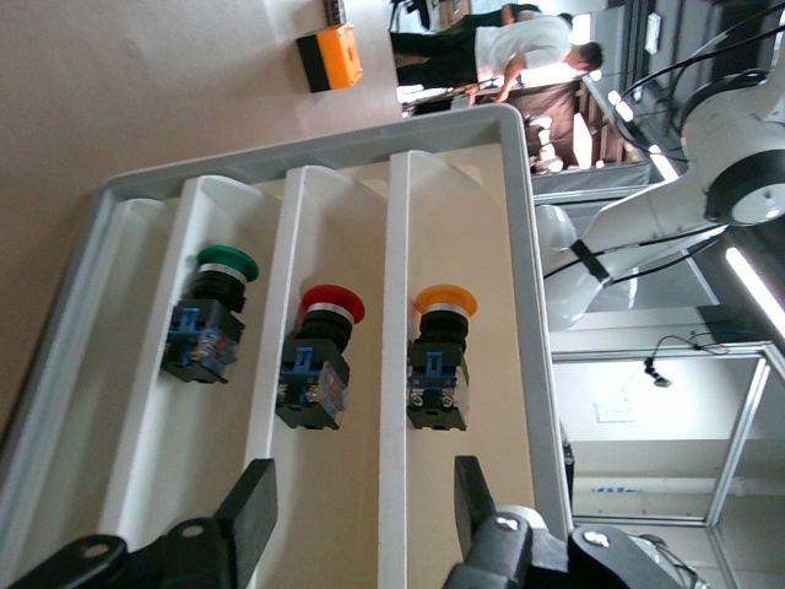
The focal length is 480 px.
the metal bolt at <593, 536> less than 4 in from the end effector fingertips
Yes.
